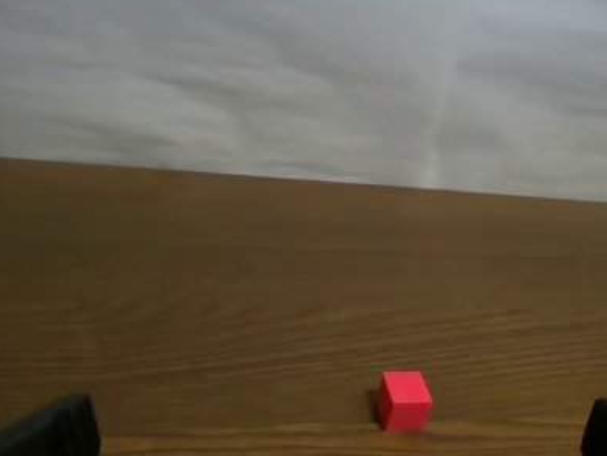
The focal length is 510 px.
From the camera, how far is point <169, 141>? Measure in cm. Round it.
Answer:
~62 cm
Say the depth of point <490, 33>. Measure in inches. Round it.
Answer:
~23 in
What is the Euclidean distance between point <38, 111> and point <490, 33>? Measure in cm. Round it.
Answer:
~53 cm
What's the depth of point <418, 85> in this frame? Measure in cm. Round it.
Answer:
~61 cm
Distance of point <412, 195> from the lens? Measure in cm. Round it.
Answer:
~65 cm
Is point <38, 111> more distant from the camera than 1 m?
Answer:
No
